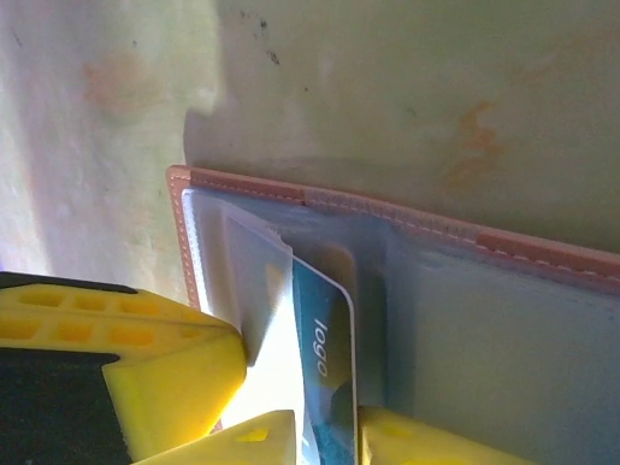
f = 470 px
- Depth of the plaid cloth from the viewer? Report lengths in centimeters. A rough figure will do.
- not visible
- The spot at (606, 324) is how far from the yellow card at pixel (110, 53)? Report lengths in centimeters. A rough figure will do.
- yellow card not visible
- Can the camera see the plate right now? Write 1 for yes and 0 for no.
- 0
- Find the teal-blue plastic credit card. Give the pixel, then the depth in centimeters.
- (325, 336), 9 cm
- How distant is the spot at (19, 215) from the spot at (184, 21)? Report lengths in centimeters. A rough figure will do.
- 30 cm
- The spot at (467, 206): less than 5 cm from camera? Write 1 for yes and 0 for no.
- 0
